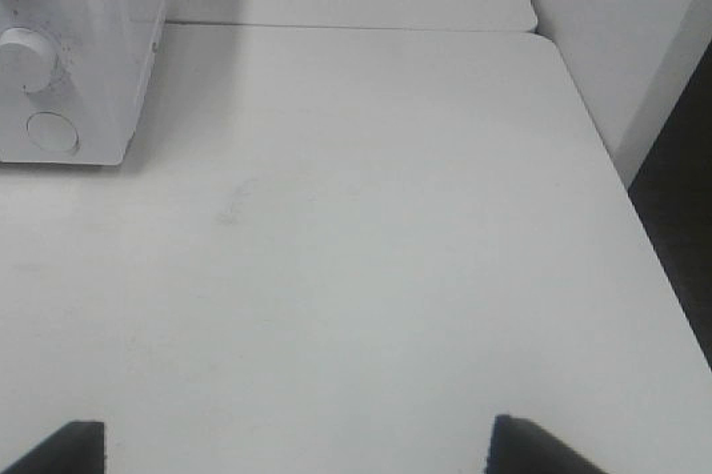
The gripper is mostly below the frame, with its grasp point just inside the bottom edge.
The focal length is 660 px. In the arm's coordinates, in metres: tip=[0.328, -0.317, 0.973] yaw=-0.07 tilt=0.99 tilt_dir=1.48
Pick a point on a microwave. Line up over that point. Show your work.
Microwave: at (70, 80)
Where the gripper would land: below the image
Gap right in the image ≈ -0.141 m
Gap up in the image ≈ 0.341 m
Image right, in the arm's axes = (cos(yaw), sin(yaw)) = (cos(-0.07), sin(-0.07)) = (0.998, -0.070)
Image up, in the arm's axes = (-sin(yaw), cos(yaw)) = (0.070, 0.998)
Move = gap right × image right + gap up × image up = -0.141 × (0.998, -0.070) + 0.341 × (0.070, 0.998) = (-0.117, 0.350) m
Goal = tip + move = (0.328, -0.317) + (-0.117, 0.350) = (0.211, 0.033) m
Distance to move = √((-0.117)² + 0.350²) = 0.369 m
Lined up already (within 0.02 m)? 0.369 ≥ 0.02, so no
